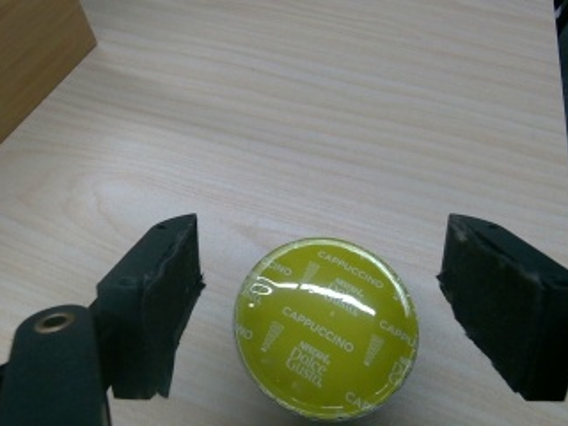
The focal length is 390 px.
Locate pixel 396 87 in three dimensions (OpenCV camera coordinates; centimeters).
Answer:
(6.4, -7.2, 22.0)

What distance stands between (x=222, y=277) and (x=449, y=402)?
9.4 centimetres

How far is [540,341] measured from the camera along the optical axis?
0.065 metres

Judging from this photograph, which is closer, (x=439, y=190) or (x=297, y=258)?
(x=297, y=258)

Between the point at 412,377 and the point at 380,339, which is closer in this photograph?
the point at 380,339

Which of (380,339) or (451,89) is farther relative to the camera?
(451,89)

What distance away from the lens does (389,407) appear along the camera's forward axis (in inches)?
5.14

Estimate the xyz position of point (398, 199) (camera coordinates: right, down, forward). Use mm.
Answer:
(53, -6, 177)

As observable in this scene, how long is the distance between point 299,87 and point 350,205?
0.082m

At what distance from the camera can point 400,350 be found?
106 millimetres

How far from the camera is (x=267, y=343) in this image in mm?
106

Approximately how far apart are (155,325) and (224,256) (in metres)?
0.089

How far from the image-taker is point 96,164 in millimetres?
186

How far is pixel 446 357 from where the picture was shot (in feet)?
0.459

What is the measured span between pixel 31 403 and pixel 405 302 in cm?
9.5

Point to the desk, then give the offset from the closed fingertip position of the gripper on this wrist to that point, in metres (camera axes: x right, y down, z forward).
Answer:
(338, 116), offset (0.019, -0.058, 0.094)

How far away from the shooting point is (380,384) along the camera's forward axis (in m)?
0.102

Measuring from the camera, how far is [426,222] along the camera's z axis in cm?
17.1
